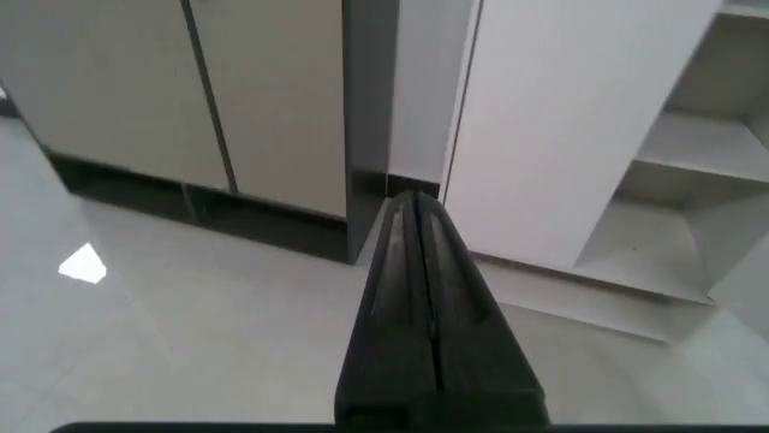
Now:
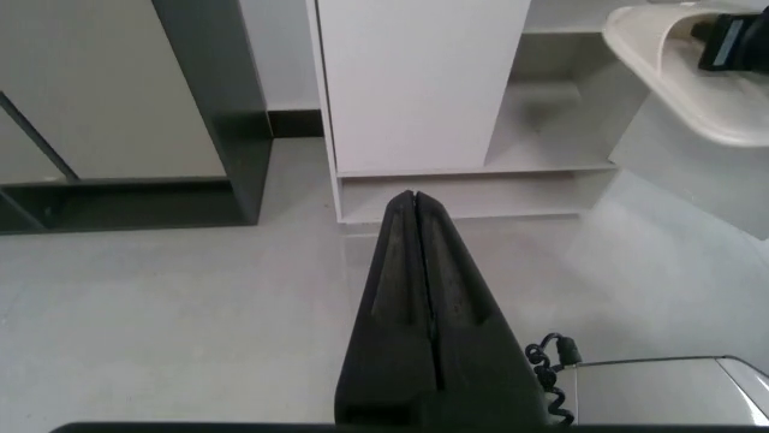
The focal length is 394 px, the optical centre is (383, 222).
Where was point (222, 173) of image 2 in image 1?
[343, 215]
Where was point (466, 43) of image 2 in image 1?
[580, 159]
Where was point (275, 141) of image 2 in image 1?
[387, 199]
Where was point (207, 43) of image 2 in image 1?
[365, 114]
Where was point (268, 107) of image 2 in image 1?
[390, 171]
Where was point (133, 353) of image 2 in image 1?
[230, 340]
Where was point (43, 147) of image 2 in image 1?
[226, 163]
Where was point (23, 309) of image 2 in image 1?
[164, 279]
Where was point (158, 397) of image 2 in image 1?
[238, 384]
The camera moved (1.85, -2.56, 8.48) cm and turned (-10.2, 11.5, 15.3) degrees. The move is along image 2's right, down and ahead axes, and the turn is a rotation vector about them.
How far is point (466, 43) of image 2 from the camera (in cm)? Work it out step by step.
Same point in image 1: (580, 159)
Lens distortion: small
With the camera's turn undone = (580, 159) rotated by (10.2, -11.5, -15.3) degrees = (466, 52)
Parallax in y = 52 - 43 = 9 px, too small to triangulate
Estimated depth: about 49.6 cm
